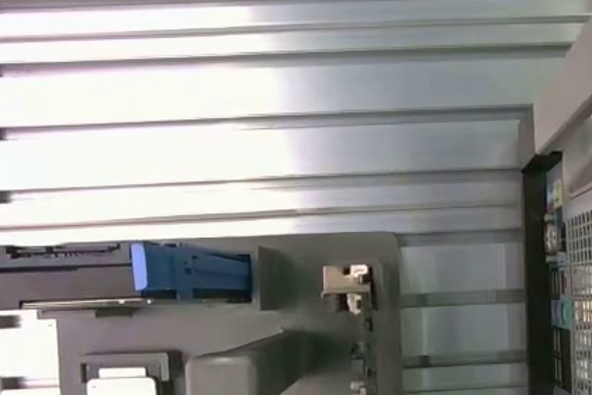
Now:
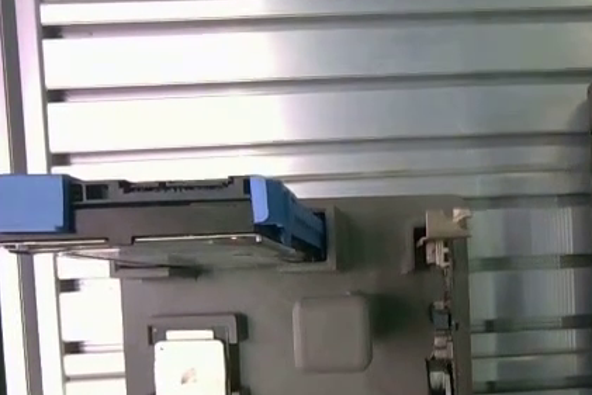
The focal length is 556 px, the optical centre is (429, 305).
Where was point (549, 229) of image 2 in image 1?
[484, 264]
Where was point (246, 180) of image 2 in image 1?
[129, 246]
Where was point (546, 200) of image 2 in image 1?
[481, 235]
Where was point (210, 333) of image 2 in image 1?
[142, 371]
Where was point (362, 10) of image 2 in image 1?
[295, 49]
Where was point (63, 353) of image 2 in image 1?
[1, 389]
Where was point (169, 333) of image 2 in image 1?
[102, 371]
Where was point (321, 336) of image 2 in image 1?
out of view
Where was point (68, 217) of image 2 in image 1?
out of view
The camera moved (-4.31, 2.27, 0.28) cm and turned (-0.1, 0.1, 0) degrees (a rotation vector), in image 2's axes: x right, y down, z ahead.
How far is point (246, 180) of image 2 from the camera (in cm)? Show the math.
Match in image 1: (129, 246)
Lens distortion: small
With the camera's turn undone = (129, 246) rotated by (0.1, -0.1, 0) degrees = (128, 245)
Parallax in x = 128 - 246 = -118 px
Pixels from centre = 128 - 429 = -301 px
Depth = (focal length * move right - pixels from centre * move ahead) / parallax = (556 * (-4.31) - (-301) * 0.28) / (-118) = (-2396.36 - (-84.28)) / (-118) = -2312.08 / (-118) = 19.6 cm
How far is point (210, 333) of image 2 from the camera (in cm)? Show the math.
Match in image 1: (142, 371)
Lens distortion: small
With the camera's turn undone = (142, 371) rotated by (0.1, -0.1, 0) degrees = (141, 370)
Parallax in x = 141 - 210 = -69 px
Pixels from centre = 141 - 429 = -288 px
Depth = (focal length * move right - pixels from centre * move ahead) / parallax = (556 * (-4.31) - (-288) * 0.28) / (-69) = (-2396.36 - (-80.64)) / (-69) = -2315.72 / (-69) = 33.6 cm
